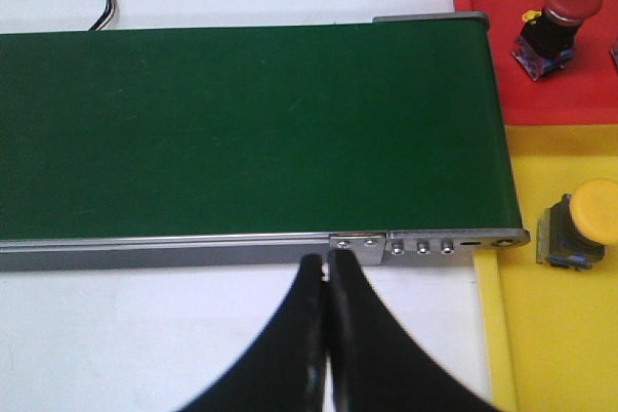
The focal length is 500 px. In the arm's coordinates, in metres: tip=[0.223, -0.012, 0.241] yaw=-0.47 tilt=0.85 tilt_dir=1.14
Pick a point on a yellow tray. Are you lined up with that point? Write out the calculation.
Yellow tray: pixel (574, 331)
Going straight down, the gripper lands at: (356, 375)
Offset right in the picture ≈ 0.138 m
Offset up in the picture ≈ 0.024 m
Picture right, in the arm's axes = (cos(yaw), sin(yaw)) = (cos(-0.47), sin(-0.47)) = (0.892, -0.453)
Picture up, in the arm's axes = (-sin(yaw), cos(yaw)) = (0.453, 0.892)
Move = offset right × picture right + offset up × picture up = 0.138 × (0.892, -0.453) + 0.024 × (0.453, 0.892) = (0.134, -0.041) m
Target = tip + move = (0.223, -0.012) + (0.134, -0.041) = (0.357, -0.053) m
Length of the move = √(0.134² + (-0.041)²) = 0.140 m
Lined up (within 0.02 m)? 0.140 ≥ 0.02, so no
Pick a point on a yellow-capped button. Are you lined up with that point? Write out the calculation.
Yellow-capped button: pixel (594, 221)
Going straight down, the gripper lands at: (356, 375)
Offset right in the picture ≈ 0.132 m
Offset up in the picture ≈ 0.068 m
Picture right, in the arm's axes = (cos(yaw), sin(yaw)) = (cos(-0.47), sin(-0.47)) = (0.892, -0.453)
Picture up, in the arm's axes = (-sin(yaw), cos(yaw)) = (0.453, 0.892)
Move = offset right × picture right + offset up × picture up = 0.132 × (0.892, -0.453) + 0.068 × (0.453, 0.892) = (0.149, 0.001) m
Target = tip + move = (0.223, -0.012) + (0.149, 0.001) = (0.372, -0.011) m
Length of the move = √(0.149² + 0.001²) = 0.149 m
Lined up (within 0.02 m)? 0.149 ≥ 0.02, so no
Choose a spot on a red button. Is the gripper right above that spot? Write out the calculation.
Red button: pixel (559, 17)
Going straight down, the gripper lands at: (356, 375)
Offset right in the picture ≈ 0.147 m
Offset up in the picture ≈ 0.215 m
Picture right, in the arm's axes = (cos(yaw), sin(yaw)) = (cos(-0.47), sin(-0.47)) = (0.892, -0.453)
Picture up, in the arm's axes = (-sin(yaw), cos(yaw)) = (0.453, 0.892)
Move = offset right × picture right + offset up × picture up = 0.147 × (0.892, -0.453) + 0.215 × (0.453, 0.892) = (0.229, 0.125) m
Target = tip + move = (0.223, -0.012) + (0.229, 0.125) = (0.452, 0.113) m
Length of the move = √(0.229² + 0.125²) = 0.261 m
Lined up (within 0.02 m)? 0.261 ≥ 0.02, so no
